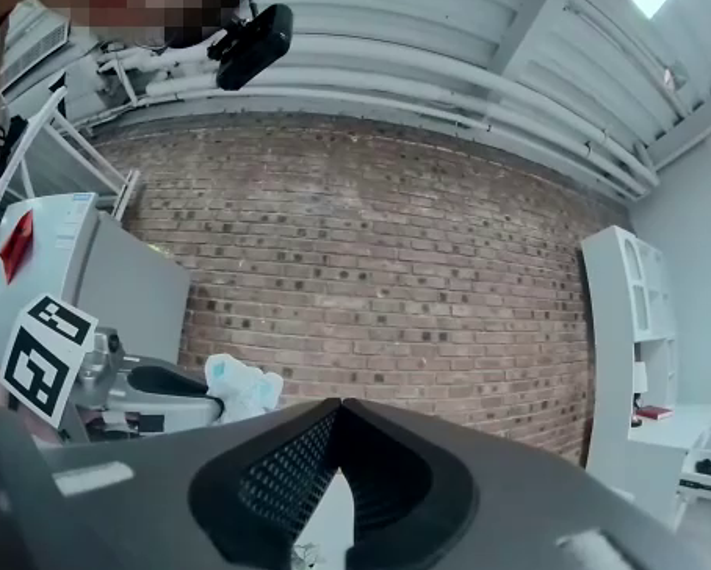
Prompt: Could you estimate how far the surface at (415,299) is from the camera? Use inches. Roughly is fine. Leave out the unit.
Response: 38

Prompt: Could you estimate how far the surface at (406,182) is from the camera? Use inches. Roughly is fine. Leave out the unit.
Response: 43

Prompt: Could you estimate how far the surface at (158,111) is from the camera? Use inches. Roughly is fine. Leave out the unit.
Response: 41

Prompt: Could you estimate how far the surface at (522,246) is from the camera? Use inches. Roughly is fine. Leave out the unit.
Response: 44

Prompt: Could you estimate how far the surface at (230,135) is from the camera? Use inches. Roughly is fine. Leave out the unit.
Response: 42

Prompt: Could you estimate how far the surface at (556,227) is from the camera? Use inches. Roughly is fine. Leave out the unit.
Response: 47

